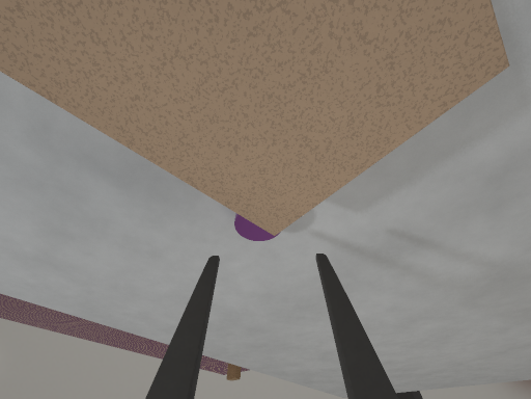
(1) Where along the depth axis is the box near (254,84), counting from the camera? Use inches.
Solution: around 2.8 inches
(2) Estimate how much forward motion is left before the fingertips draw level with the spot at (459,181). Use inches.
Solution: around 2.3 inches
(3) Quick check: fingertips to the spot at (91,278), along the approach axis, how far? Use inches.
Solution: around 2.4 inches
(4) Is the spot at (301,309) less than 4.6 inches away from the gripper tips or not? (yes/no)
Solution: no
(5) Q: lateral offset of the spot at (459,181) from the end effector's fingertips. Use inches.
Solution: right 6.5 inches
